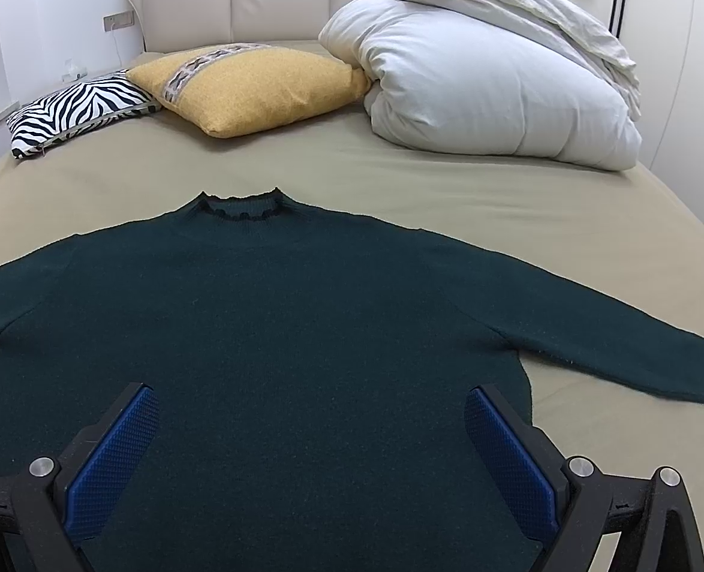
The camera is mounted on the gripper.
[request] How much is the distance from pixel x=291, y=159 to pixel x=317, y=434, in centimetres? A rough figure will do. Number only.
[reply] 40
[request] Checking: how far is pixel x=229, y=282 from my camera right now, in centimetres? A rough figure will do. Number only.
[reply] 31
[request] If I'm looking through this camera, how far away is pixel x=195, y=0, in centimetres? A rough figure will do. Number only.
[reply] 116
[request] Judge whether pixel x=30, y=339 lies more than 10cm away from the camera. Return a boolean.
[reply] true
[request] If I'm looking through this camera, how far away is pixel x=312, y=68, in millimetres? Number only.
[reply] 598
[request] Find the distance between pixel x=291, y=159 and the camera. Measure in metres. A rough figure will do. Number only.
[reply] 0.50
